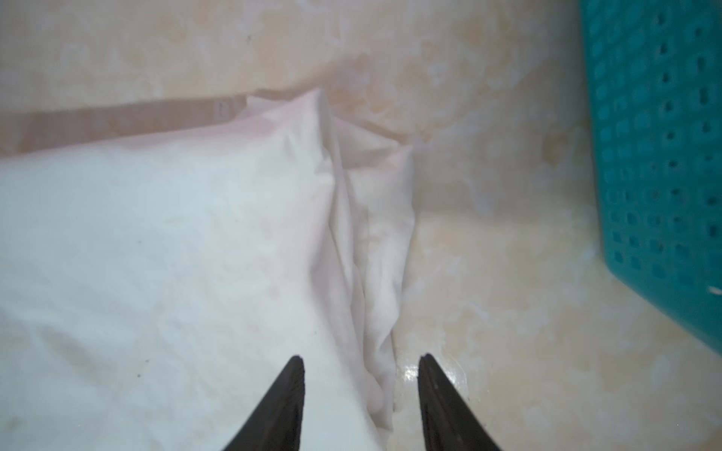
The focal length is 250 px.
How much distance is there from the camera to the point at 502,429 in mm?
173

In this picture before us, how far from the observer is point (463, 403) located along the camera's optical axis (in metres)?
0.070

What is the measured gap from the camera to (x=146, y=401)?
17.0 centimetres

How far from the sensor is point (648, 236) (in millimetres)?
118

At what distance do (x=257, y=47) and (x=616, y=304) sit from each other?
0.923 feet

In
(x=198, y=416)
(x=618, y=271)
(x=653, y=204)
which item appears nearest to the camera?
(x=653, y=204)

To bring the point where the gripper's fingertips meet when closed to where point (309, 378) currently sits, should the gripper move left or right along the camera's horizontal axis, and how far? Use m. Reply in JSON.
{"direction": "left", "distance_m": 0.026}

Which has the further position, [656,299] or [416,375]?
[416,375]

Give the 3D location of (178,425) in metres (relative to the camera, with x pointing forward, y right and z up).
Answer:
(0.171, -0.122, -0.128)

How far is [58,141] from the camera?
0.623 feet

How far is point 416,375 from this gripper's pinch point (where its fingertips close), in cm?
10.3

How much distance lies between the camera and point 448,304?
0.170 metres

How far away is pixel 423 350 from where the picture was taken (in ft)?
0.572

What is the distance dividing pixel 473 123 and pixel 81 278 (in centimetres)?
25.1

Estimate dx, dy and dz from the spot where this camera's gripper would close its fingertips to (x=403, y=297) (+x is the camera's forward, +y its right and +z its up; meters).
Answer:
(0.078, 0.032, 0.004)

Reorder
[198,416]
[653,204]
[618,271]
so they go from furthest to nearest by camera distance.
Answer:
[198,416] > [618,271] > [653,204]

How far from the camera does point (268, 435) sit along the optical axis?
61 mm

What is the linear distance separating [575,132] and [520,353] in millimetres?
137

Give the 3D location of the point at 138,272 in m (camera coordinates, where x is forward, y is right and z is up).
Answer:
(0.144, -0.125, -0.026)

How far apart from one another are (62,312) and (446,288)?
0.236 metres

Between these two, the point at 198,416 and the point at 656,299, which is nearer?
the point at 656,299

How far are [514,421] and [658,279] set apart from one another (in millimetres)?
121

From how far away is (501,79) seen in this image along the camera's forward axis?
0.157m

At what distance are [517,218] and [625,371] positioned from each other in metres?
0.116

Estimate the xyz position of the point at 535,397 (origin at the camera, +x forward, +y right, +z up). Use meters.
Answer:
(0.169, 0.119, -0.109)

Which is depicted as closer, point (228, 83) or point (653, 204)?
point (653, 204)

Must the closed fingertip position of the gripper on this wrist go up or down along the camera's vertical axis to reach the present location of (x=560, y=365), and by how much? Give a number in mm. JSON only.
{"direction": "down", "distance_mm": 37}
